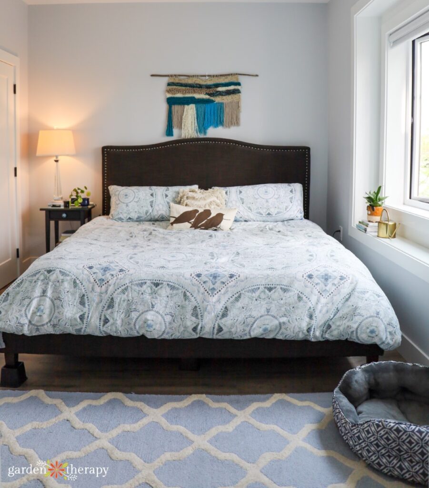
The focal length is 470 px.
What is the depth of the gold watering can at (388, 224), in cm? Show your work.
Opposite edges: (384, 207), (384, 238)
True size ≈ 20.4 cm
Apparent size = 238 - 207 = 31 px
Distance = focal length * true size / apparent size = 470 * 20.4 / 31 = 309.3 cm
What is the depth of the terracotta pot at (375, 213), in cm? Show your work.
Opposite edges: (374, 206), (374, 222)
True size ≈ 11.4 cm
Apparent size = 222 - 206 = 16 px
Distance = focal length * true size / apparent size = 470 * 11.4 / 16 = 334.9 cm
